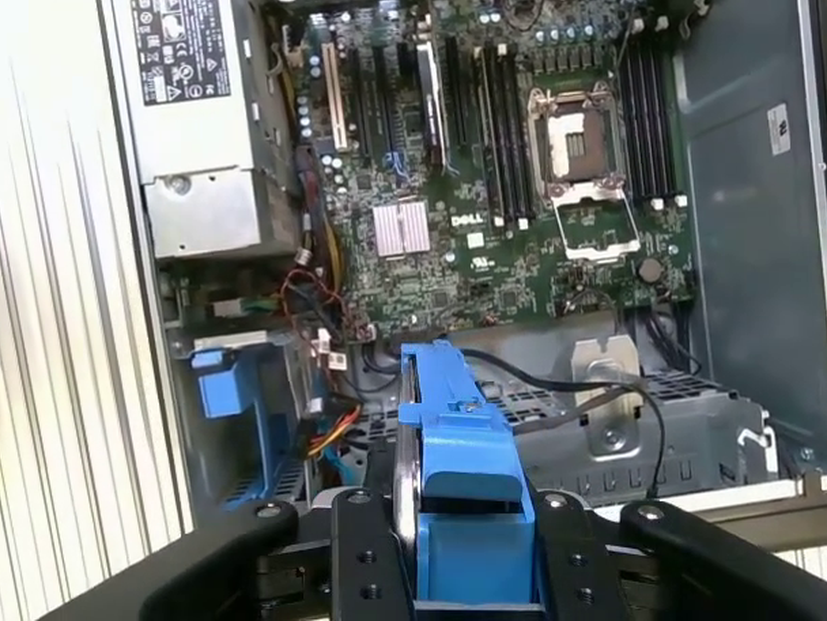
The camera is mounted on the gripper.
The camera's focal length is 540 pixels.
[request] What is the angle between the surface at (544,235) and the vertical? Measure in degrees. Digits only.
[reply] 86
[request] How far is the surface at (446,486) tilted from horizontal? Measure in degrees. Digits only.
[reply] 8
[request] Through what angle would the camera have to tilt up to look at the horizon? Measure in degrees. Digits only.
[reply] 86
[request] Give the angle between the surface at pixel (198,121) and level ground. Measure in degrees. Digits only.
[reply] 4
